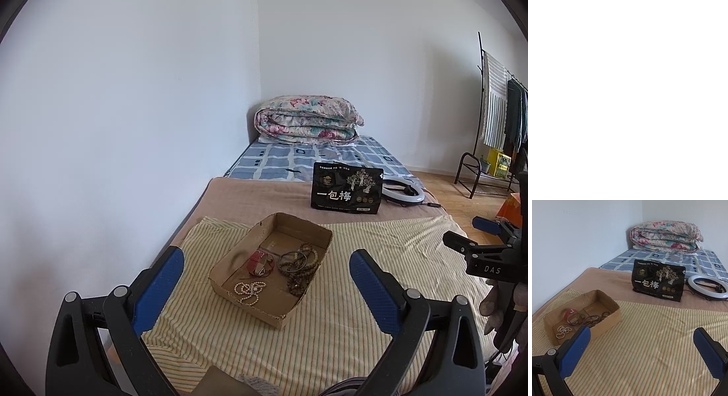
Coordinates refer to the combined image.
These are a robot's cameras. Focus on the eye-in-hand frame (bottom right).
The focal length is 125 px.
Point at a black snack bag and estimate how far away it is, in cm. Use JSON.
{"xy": [659, 281], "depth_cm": 53.2}
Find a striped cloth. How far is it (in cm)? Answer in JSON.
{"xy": [660, 341], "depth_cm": 35.4}
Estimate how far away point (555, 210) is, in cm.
42.8
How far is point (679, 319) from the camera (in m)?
0.428
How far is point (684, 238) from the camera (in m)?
1.088
